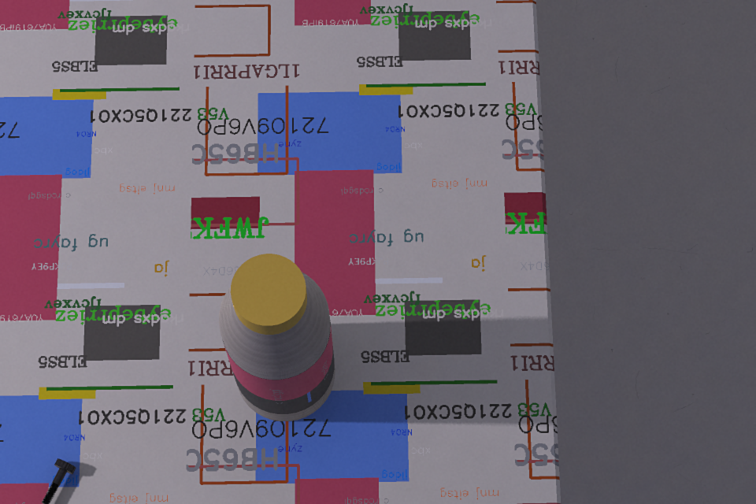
* **distance from the bottle located at column 278, row 338 to the bolt located at column 58, row 479:** 15.4 centimetres
* **closer to camera (point column 272, row 322 vs the bolt located at column 58, row 479):** point column 272, row 322
* **closer to camera (the bottle located at column 278, row 338 vs point column 722, row 294):** the bottle located at column 278, row 338
